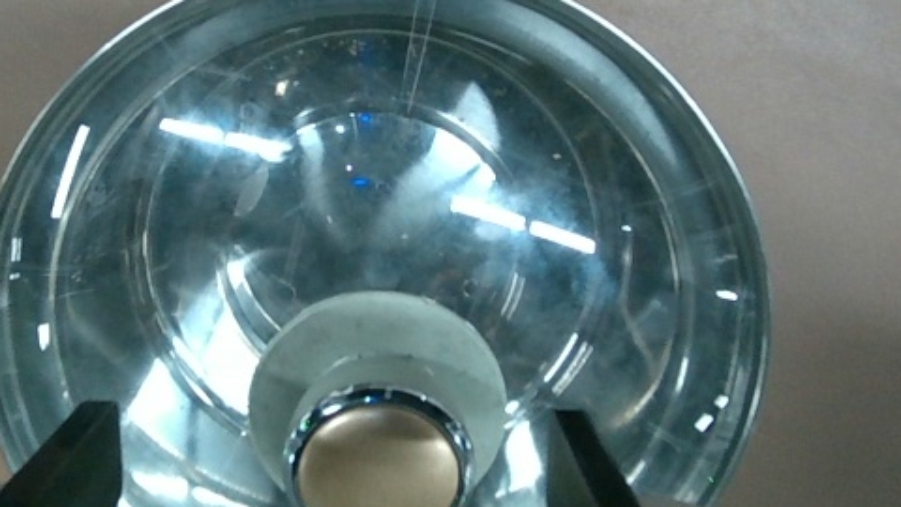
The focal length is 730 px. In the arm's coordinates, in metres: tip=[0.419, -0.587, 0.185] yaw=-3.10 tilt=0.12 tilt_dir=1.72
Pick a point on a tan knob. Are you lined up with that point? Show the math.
Tan knob: at (378, 468)
Spot straight below the gripper: (335, 446)
Error right in the image ~ 0.009 m
Error up in the image ~ 0.000 m
Image right, in the arm's axes = (cos(yaw), sin(yaw)) = (cos(-3.10), sin(-3.10)) = (-0.999, -0.042)
Image up, in the arm's axes = (-sin(yaw), cos(yaw)) = (0.042, -0.999)
Move = error right * image right + error up * image up = 0.009 * (-0.999, -0.042) + 0.000 * (0.042, -0.999) = (-0.009, 0.000) m
Goal = tip + move = (0.419, -0.587) + (-0.009, 0.000) = (0.410, -0.587) m
Length of the move = sqrt((-0.009)**2 + 0.000**2) = 0.009 m
Lined up (within 0.02 m)? 0.009 < 0.02, so yes
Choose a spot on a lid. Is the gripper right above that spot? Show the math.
Lid: at (290, 134)
Spot straight below the gripper: (335, 446)
Error right in the image ~ -0.020 m
Error up in the image ~ 0.054 m
Image right, in the arm's axes = (cos(yaw), sin(yaw)) = (cos(-3.10), sin(-3.10)) = (-0.999, -0.042)
Image up, in the arm's axes = (-sin(yaw), cos(yaw)) = (0.042, -0.999)
Move = error right * image right + error up * image up = -0.020 * (-0.999, -0.042) + 0.054 * (0.042, -0.999) = (0.022, -0.053) m
Goal = tip + move = (0.419, -0.587) + (0.022, -0.053) = (0.441, -0.640) m
Length of the move = sqrt(0.022**2 + (-0.053)**2) = 0.057 m
Lined up (within 0.02 m)? 0.057 >= 0.02, so no
